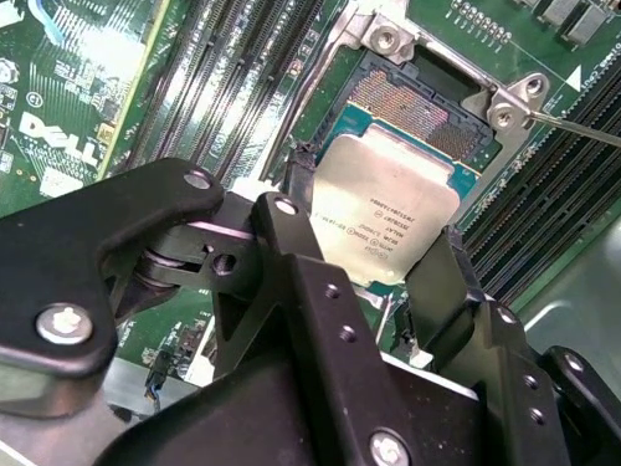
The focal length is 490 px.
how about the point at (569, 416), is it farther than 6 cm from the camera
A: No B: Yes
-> B: Yes
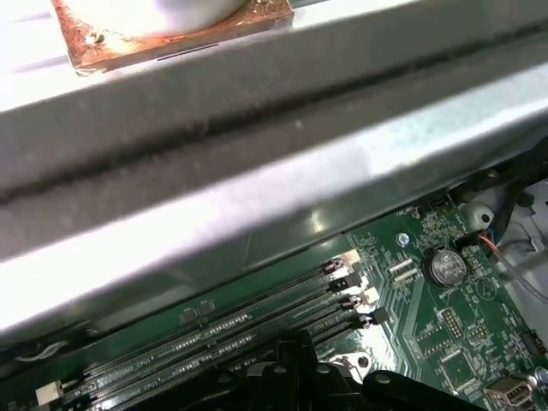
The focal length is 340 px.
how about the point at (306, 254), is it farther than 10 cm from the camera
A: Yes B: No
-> A: Yes
